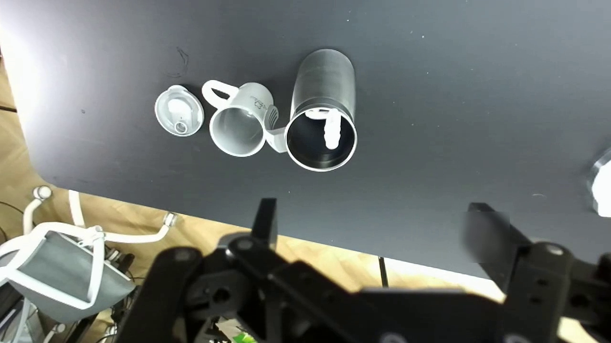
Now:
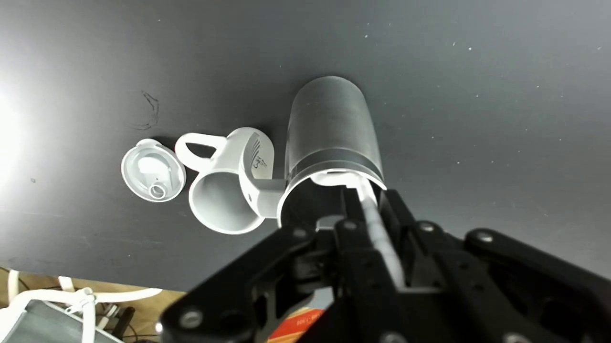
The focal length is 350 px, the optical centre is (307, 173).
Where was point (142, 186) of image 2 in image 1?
[169, 122]
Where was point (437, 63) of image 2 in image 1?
[399, 44]
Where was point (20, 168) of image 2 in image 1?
[75, 101]
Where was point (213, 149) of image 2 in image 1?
[228, 95]
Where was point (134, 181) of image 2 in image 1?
[163, 118]
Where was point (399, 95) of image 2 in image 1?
[370, 67]
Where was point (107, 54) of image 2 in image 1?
[154, 16]
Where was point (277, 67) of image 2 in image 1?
[280, 37]
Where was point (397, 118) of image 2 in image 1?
[367, 85]
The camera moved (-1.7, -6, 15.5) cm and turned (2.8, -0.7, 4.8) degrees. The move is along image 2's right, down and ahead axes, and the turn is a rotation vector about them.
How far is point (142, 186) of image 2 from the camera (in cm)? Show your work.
Match in image 1: (169, 122)
Lens distortion: small
Corrected for the turn = (169, 122) rotated by (-2.8, 0.7, -4.8) degrees = (172, 151)
Shift in y = 151 - 186 = -35 px
Pixels from centre = 151 - 173 = -22 px
Depth = (focal length × move down - pixels from centre × move ahead) / shift = (350 × (-6) - (-22) × 15.5) / (-35) = (-2100 - (-341)) / (-35) = -1759 / (-35) = 50.3 cm
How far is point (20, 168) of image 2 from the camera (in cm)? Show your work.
Match in image 1: (75, 101)
Lens distortion: small
Corrected for the turn = (75, 101) rotated by (-2.8, 0.7, -4.8) degrees = (78, 138)
Shift in x = 78 - 20 = 58 px
Pixels from centre = 78 - 307 = -229 px
Depth = (focal length × move right - pixels from centre × move ahead) / shift = (350 × (-1.7) - (-229) × 15.5) / 58 = (-595 - (-3549.5)) / 58 = 2954.5 / 58 = 50.9 cm
